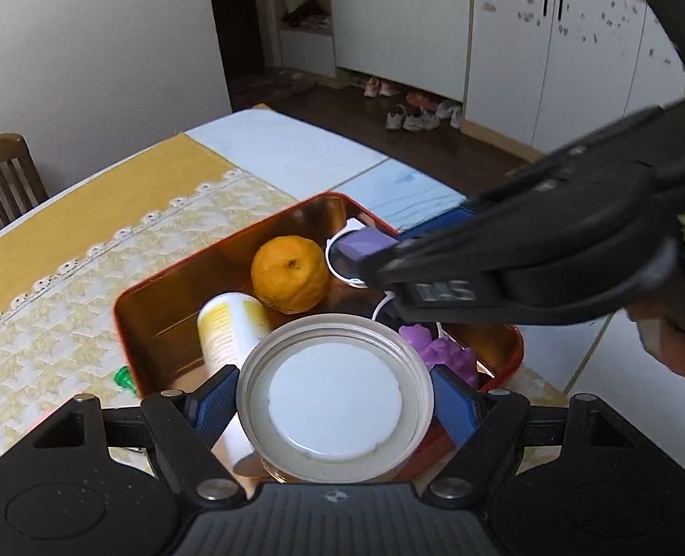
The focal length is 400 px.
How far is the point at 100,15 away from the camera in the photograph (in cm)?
77.7

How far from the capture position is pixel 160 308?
0.25 meters

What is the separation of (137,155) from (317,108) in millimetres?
2045

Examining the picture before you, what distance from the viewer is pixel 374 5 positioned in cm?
188.0

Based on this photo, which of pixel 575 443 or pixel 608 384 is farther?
pixel 608 384

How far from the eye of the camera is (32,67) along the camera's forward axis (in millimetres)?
718

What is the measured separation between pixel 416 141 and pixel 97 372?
1.98 m

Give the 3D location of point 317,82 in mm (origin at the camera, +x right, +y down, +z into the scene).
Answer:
(-179, -1419, 2643)

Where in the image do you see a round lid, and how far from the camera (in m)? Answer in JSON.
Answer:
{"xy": [334, 390], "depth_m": 0.141}

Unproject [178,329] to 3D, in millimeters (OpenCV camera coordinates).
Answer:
(-118, 37, 269)

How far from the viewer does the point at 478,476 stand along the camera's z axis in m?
0.06

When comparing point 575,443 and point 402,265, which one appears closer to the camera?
point 575,443

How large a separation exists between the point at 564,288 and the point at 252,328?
18.0cm

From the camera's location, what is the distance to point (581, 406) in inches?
3.27

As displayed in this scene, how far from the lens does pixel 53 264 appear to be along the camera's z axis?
0.34 meters

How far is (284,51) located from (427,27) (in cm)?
137.4

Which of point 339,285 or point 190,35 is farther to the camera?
point 190,35

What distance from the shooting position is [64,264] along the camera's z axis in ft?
1.12
